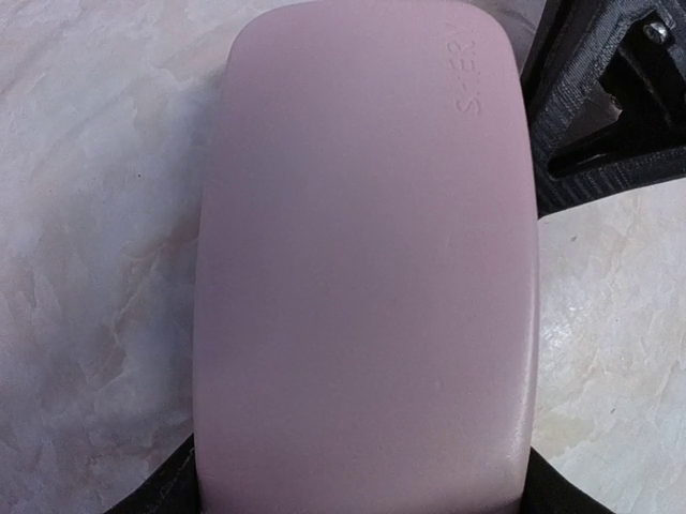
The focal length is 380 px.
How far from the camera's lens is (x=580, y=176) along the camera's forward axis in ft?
0.27

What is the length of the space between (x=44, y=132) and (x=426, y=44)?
0.14 m

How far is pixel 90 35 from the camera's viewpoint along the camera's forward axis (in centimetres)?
12.2

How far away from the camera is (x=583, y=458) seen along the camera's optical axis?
10.2 centimetres

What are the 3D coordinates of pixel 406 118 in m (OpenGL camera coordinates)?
(0.012, 0.028, -0.071)

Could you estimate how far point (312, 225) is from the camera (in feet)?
0.23

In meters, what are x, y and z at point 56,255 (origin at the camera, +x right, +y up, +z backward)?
(-0.100, 0.001, -0.106)

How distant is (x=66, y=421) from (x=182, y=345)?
5.6 centimetres

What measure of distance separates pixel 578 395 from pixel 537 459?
5.3 cm

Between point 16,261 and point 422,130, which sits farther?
point 16,261

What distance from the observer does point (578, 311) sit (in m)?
0.11

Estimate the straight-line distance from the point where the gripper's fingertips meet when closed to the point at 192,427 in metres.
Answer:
0.05

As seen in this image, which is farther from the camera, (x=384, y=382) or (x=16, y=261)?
(x=16, y=261)

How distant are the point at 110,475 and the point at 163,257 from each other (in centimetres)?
7.7

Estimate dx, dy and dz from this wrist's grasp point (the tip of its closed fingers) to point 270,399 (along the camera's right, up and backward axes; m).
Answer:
(-0.015, 0.024, 0.027)

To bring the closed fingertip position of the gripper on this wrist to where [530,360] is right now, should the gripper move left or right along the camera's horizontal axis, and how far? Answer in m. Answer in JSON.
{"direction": "right", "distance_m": 0.033}

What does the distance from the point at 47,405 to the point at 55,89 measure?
126 millimetres

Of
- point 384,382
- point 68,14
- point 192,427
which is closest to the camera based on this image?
point 384,382

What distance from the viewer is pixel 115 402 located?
0.325ft

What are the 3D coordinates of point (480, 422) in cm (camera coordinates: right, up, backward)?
(2.5, -3.0, -6.2)

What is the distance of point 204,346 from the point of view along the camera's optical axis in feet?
0.23

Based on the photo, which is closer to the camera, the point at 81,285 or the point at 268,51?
the point at 268,51

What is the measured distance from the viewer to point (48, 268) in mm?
105

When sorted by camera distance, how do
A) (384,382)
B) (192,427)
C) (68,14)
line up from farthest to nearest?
(68,14) > (192,427) > (384,382)

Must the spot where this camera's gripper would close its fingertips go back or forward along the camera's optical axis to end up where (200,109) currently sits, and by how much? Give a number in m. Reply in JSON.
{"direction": "forward", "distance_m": 0.022}

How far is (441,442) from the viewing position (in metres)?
0.06

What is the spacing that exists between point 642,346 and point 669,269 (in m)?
0.04
